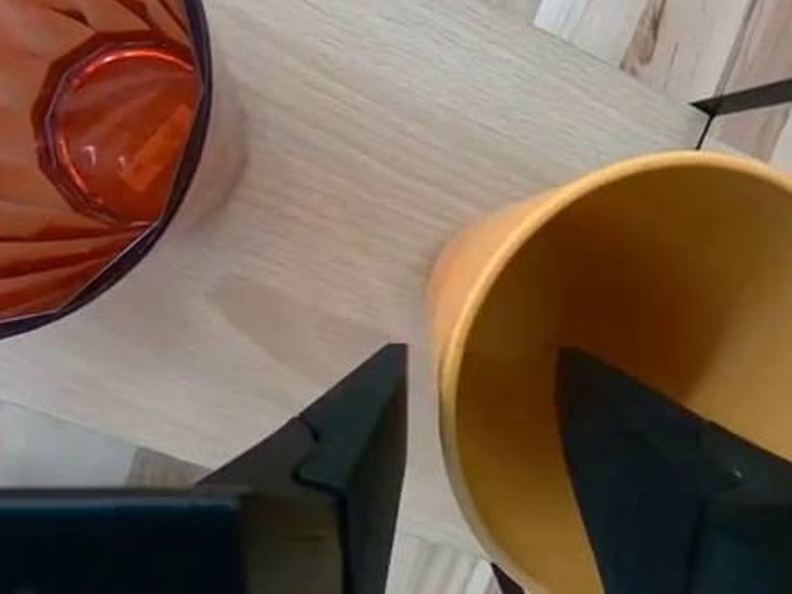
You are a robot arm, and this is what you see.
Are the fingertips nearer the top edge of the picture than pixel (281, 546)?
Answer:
Yes.
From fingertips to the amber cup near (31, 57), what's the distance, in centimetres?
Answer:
Distance from the claw tips to the amber cup near (31, 57) is estimated at 17.3 centimetres.
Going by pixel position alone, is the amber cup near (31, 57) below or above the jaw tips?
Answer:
In the picture, the amber cup near (31, 57) is above the jaw tips.
